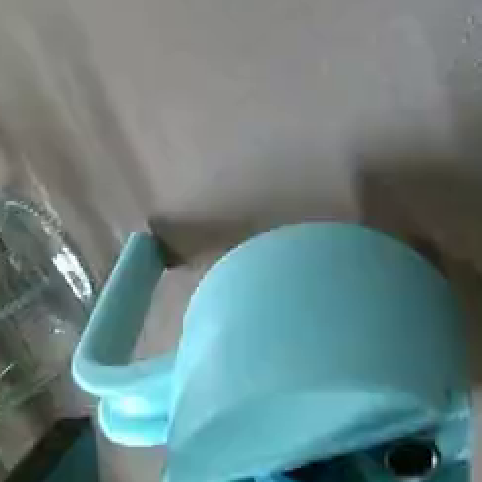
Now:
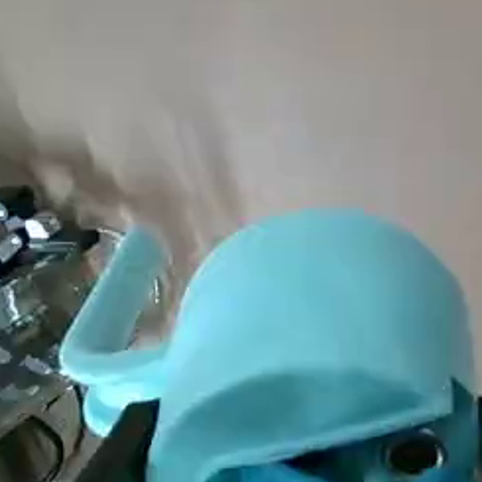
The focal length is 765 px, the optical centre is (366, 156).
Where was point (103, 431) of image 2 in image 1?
moved
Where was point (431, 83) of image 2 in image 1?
out of view
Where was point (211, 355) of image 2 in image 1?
moved
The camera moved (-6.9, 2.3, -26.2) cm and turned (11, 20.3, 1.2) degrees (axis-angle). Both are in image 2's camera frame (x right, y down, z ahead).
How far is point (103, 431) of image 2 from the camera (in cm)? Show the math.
Same point in image 1: it moved, so can't triangulate
Estimated depth ≈ 17.2 cm
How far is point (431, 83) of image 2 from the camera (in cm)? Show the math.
Same point in image 1: out of view, so can't triangulate
Estimated depth ≈ 39.5 cm
